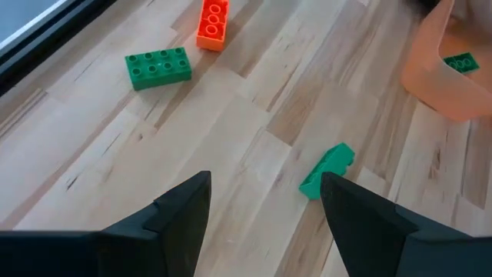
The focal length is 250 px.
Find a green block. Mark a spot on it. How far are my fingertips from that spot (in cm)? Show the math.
Where the fingertips would meet: pixel (270, 184), depth ≈ 11.0 cm
Green block: pixel (159, 68), depth ≈ 26.9 cm
Forward = object depth − fingertip depth = 26.9 − 11.0 = 15.9 cm
Right of the fingertips ≈ -10.6 cm
Down from the fingertips ≈ -9.8 cm
Total distance = √(forward² + right² + down²) = √(15.9² + (-10.6)² + (-9.8)²) = 21.5 cm
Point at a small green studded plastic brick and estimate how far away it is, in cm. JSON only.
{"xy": [463, 64], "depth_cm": 37.8}
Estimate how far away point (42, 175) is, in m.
0.230
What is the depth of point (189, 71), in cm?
27.8
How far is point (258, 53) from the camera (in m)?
0.328
